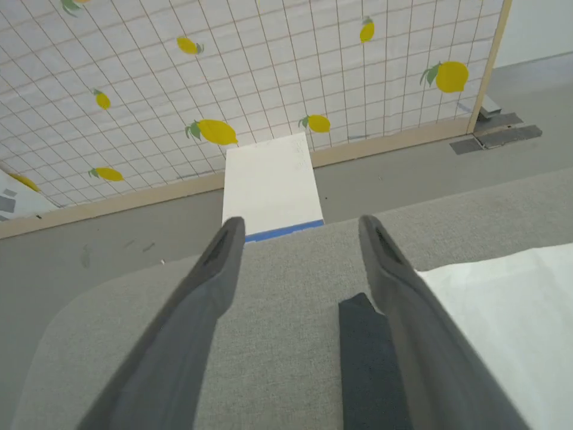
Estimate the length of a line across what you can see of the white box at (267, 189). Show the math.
Actual size ~ 22.3 cm
Edges: (223, 199), (314, 179)
Size in pixels = sqrt((314 - 223)**2 + (199 - 179)**2) = 93 px
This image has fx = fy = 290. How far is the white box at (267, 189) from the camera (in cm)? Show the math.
Depth = focal length * actual size / size in pixels = 290 * 22.3 / 93 = 69.5 cm
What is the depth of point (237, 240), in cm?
10.5
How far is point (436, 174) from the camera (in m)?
0.802
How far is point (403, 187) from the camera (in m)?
0.799
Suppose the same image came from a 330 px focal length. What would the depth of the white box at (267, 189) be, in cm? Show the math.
Depth = focal length * actual size / size in pixels = 330 * 22.3 / 93 = 79.1 cm
